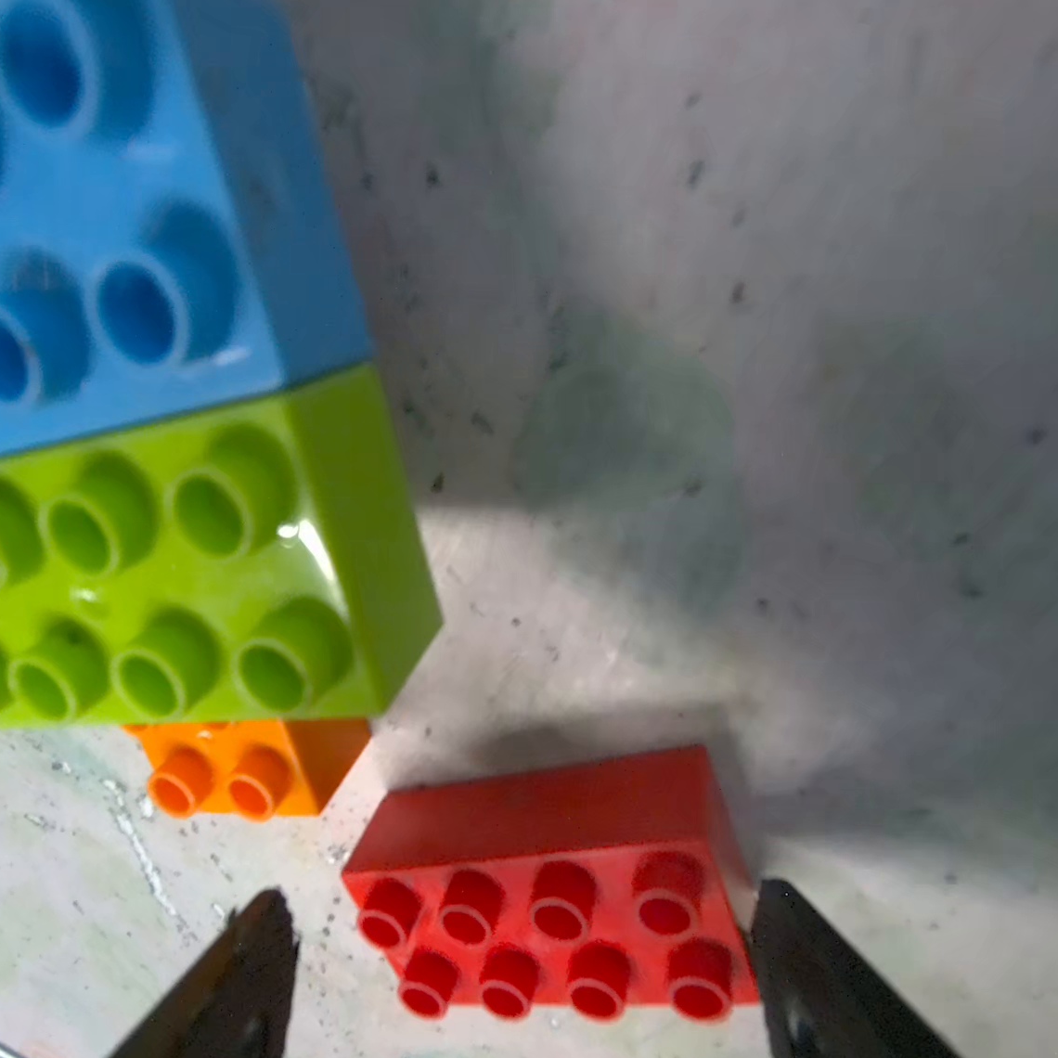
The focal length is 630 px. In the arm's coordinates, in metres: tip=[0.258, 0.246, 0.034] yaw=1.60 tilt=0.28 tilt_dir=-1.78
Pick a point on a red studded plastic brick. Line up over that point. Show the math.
Red studded plastic brick: at (552, 904)
Spot straight below the gripper: (512, 907)
Gap right in the image ≈ 0.006 m
Gap up in the image ≈ 0.004 m
Image right, in the arm's axes = (cos(yaw), sin(yaw)) = (cos(1.60), sin(1.60)) = (-0.029, 1.000)
Image up, in the arm's axes = (-sin(yaw), cos(yaw)) = (-1.000, -0.029)
Move = gap right × image right + gap up × image up = 0.006 × (-0.029, 1.000) + 0.004 × (-1.000, -0.029) = (-0.004, 0.006) m
Target = tip + move = (0.258, 0.246) + (-0.004, 0.006) = (0.254, 0.252) m
Distance to move = √((-0.004)² + 0.006²) = 0.007 m
Lined up before moving (within 0.02 m)? 0.007 < 0.02, so yes
